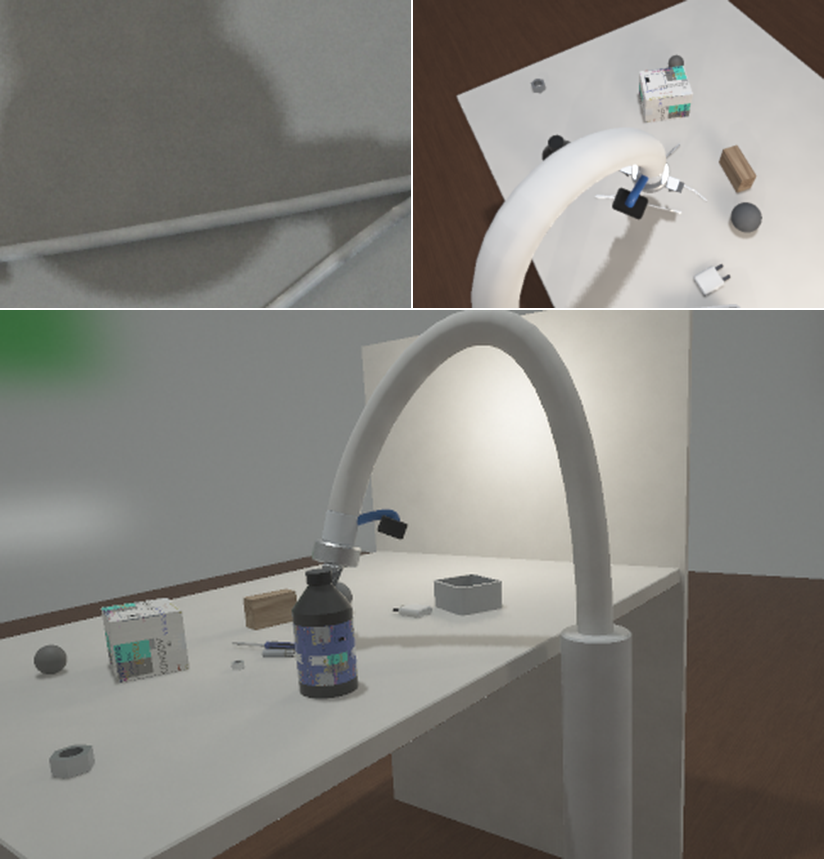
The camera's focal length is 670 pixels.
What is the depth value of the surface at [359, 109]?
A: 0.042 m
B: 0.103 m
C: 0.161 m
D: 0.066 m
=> C: 0.161 m
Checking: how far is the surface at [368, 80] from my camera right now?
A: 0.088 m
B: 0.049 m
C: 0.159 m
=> C: 0.159 m
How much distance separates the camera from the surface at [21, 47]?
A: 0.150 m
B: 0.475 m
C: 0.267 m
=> A: 0.150 m
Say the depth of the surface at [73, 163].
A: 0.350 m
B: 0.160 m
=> B: 0.160 m
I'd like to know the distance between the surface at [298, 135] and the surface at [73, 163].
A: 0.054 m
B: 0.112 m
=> A: 0.054 m
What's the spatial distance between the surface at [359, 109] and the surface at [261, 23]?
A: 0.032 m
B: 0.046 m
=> A: 0.032 m
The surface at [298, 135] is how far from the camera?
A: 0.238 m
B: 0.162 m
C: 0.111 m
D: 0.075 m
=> B: 0.162 m
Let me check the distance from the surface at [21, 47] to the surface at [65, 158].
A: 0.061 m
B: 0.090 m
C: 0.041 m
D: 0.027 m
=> D: 0.027 m
